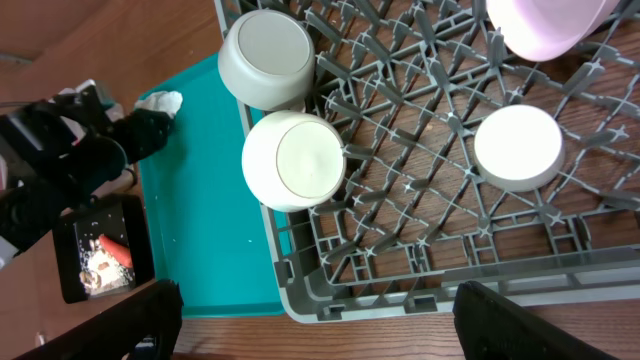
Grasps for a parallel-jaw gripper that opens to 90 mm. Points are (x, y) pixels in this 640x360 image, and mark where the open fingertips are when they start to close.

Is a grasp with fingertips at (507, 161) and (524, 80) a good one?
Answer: No

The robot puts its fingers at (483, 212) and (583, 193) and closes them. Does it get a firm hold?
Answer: No

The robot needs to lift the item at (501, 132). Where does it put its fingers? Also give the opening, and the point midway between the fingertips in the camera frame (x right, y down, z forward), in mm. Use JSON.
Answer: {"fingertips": [[471, 121], [564, 185]], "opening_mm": 87, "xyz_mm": [164, -22, 267]}

